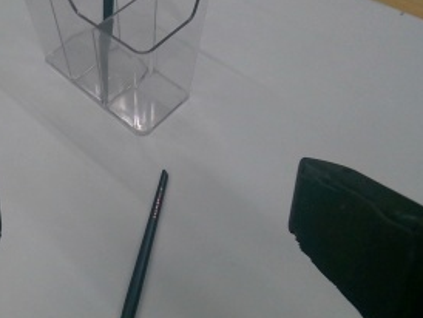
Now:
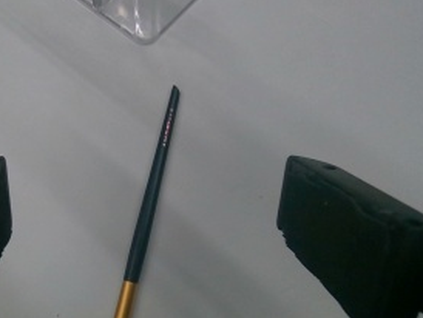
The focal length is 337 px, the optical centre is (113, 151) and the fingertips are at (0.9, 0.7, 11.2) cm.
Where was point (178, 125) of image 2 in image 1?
[166, 202]
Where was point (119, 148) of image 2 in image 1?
[117, 218]
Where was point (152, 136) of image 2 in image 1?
[144, 210]
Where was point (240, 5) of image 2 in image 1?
[216, 110]
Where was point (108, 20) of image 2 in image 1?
[113, 115]
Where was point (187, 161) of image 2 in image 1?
[173, 231]
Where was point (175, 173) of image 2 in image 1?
[163, 241]
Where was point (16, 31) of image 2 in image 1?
[37, 118]
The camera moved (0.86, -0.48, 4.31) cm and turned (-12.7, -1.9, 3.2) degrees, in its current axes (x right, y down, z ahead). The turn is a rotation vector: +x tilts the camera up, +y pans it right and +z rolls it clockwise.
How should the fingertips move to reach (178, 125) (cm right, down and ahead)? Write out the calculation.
In image 1: (166, 202)
Lens distortion: small
With the camera's turn undone = (166, 202) rotated by (12.7, 1.9, -3.2) degrees = (178, 124)
Disparity in y = 124 − 125 = -1 px, too small to triangulate
Depth by eye ≈ 19.1 cm
Right of the camera = (x − centre x) × depth / focal length = (178 − 113) × 19.1 / 337 = 3.7 cm
Down from the camera = (y − centre y) × depth / focal length = (125 − 151) × 19.1 / 337 = -1.5 cm
Offset = (right, down, depth) − fingertips = (3.7, -1.5, 19.1) − (0.9, 0.7, 11.2) = (2.8, -2.2, 7.9) cm
Between the fingers? no
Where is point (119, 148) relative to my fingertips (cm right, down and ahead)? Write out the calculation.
In image 1: (117, 218)
Lens distortion: small
With the camera's turn undone = (117, 218) rotated by (12.7, 1.9, -3.2) degrees = (130, 142)
Disparity in x = 130 − 119 = 11 px
Pixels from centre = 130 − 113 = 17 px
Depth = (focal length × move right − pixels from centre × move ahead) / disparity = (337 × 0.86 − 17 × 4.31) / 11 = (289.82 − 73.27) / 11 = 216.55 / 11 = 19.7 cm
Right of the camera = (x − centre x) × depth / focal length = (119 − 113) × 19.7 / 337 = 0.4 cm
Down from the camera = (y − centre y) × depth / focal length = (148 − 151) × 19.7 / 337 = -0.2 cm
Offset = (right, down, depth) − fingertips = (0.4, -0.2, 19.7) − (0.9, 0.7, 11.2) = (-0.5, -0.9, 8.5) cm
Between the fingers? no
